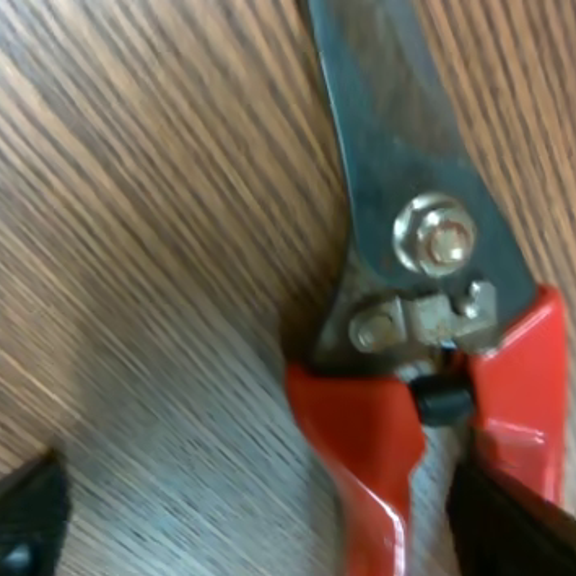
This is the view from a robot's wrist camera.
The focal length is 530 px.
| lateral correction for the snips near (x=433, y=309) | 3.1 cm right. |
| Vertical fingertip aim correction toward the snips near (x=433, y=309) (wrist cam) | Up. |
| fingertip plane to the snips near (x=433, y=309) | 1.1 cm. |
